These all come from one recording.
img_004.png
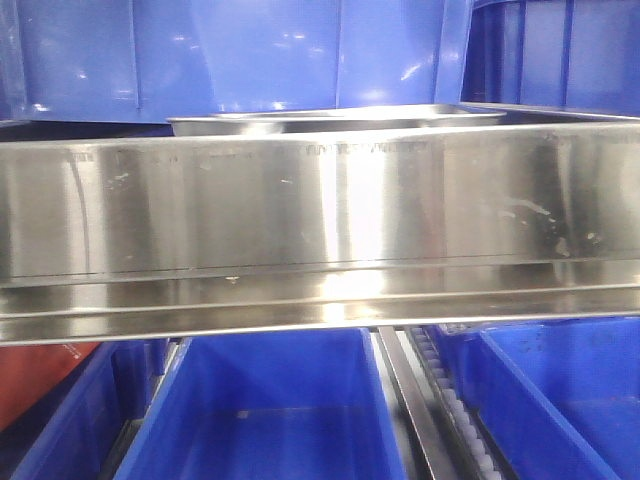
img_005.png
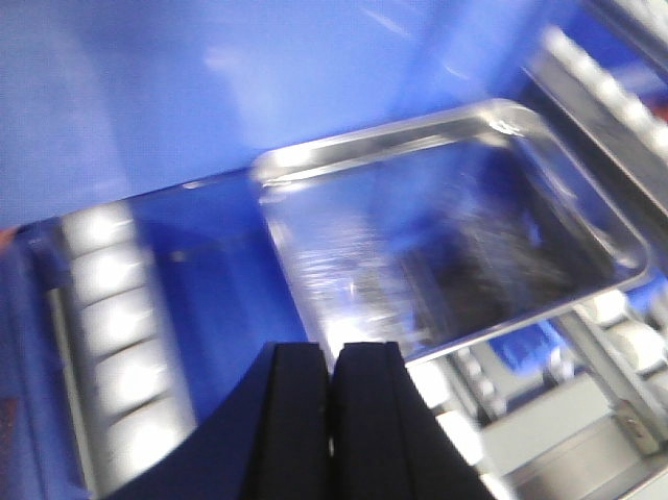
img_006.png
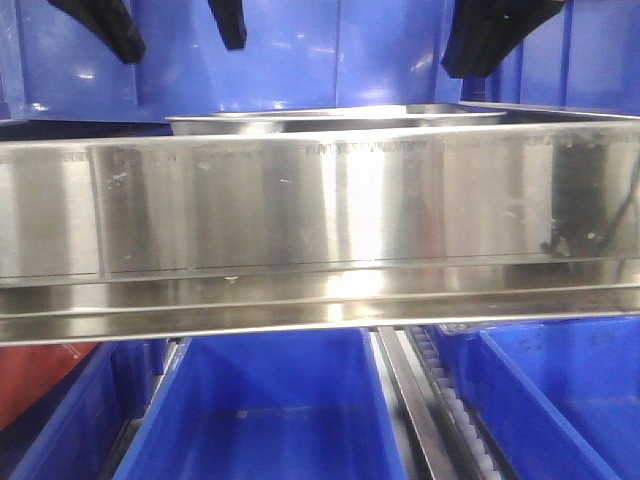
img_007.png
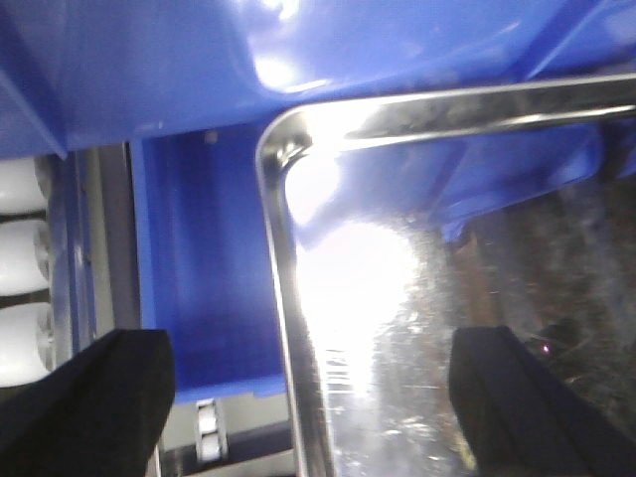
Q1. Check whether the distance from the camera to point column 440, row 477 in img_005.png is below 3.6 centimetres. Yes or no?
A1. No

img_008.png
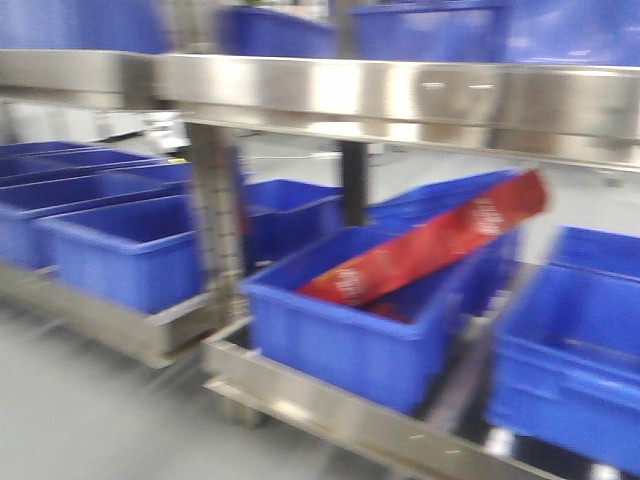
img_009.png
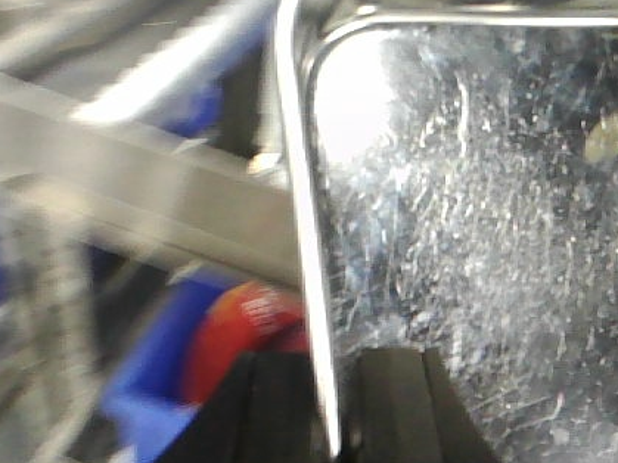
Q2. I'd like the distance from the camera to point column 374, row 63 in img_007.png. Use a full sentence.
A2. Judging by eye, point column 374, row 63 in img_007.png is 21.6 centimetres from the camera.

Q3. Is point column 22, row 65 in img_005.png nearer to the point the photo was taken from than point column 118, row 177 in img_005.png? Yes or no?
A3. Yes

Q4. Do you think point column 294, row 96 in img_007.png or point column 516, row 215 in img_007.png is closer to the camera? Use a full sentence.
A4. Between point column 294, row 96 in img_007.png and point column 516, row 215 in img_007.png, the one more in the foreground is point column 294, row 96 in img_007.png.

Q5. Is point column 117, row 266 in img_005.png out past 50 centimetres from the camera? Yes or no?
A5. No

